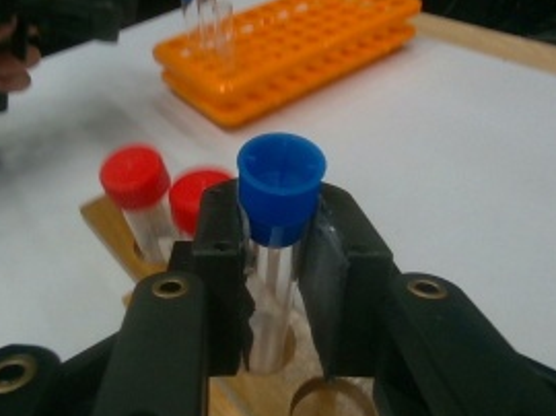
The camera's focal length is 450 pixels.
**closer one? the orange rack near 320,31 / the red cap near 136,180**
red cap

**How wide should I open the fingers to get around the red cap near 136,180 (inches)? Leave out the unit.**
0.8

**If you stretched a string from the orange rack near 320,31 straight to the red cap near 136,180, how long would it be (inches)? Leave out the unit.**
12.8

